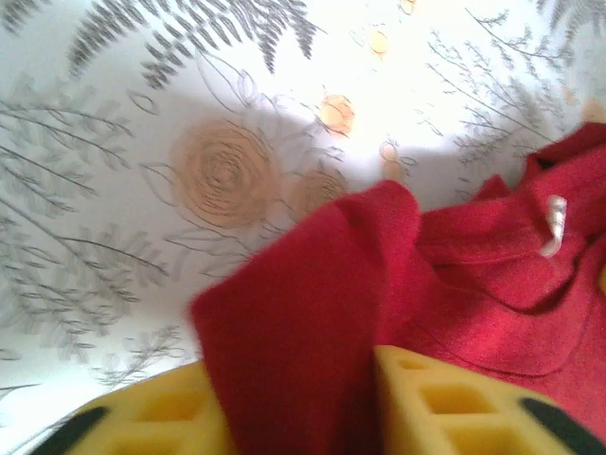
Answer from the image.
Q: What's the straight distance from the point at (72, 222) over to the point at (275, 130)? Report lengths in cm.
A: 7.7 centimeters
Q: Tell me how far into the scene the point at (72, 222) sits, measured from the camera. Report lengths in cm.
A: 11.0 centimeters
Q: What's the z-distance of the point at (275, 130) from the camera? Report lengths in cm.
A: 14.4 centimeters
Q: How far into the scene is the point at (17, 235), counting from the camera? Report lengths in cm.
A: 10.3 centimeters
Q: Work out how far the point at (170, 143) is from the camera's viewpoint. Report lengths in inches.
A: 4.9 inches
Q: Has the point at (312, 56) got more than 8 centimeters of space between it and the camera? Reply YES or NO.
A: YES
